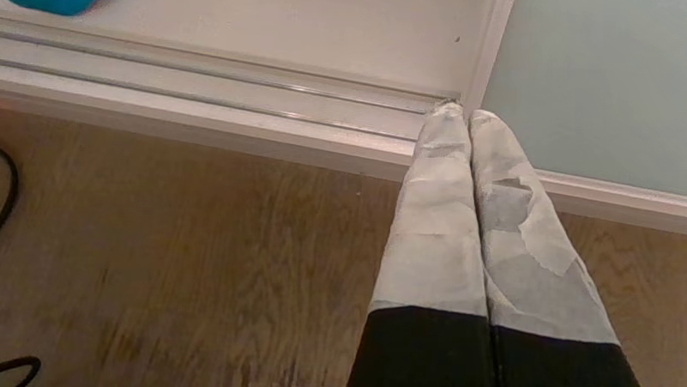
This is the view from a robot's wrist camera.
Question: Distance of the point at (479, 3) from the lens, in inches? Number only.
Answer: 30.1

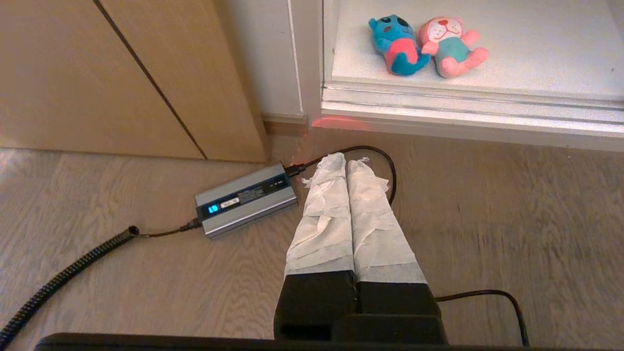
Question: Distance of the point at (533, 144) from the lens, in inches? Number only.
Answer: 32.4

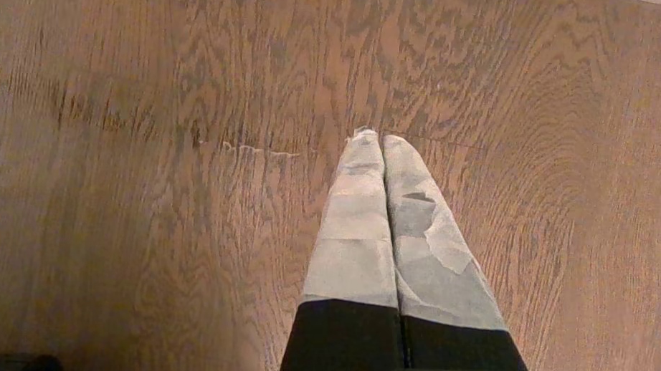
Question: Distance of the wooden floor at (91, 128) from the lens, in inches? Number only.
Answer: 22.4

